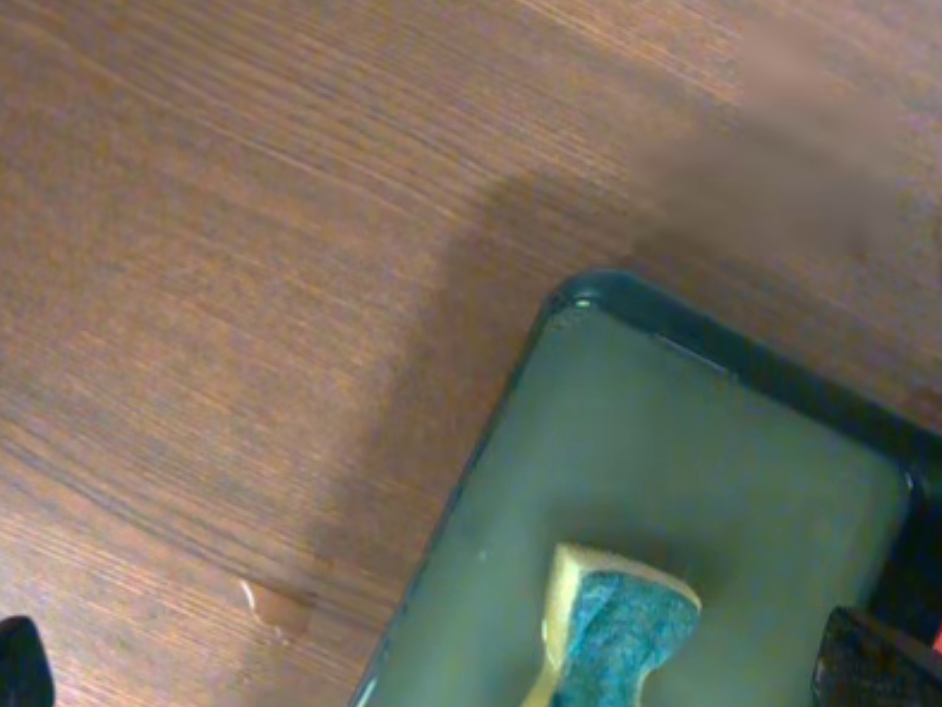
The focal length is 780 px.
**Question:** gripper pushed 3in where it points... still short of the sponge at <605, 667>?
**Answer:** yes

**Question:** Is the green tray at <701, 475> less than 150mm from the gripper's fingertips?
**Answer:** no

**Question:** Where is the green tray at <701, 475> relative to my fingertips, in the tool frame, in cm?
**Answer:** 11.0cm right / 10.6cm down / 20.3cm forward

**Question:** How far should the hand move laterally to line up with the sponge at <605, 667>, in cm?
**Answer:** 6.4cm right

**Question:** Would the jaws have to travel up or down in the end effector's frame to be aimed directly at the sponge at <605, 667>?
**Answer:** down

